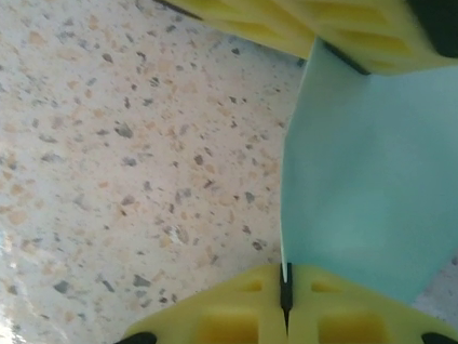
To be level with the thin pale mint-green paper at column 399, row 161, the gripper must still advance 35 mm.
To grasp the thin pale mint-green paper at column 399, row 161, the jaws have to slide right.
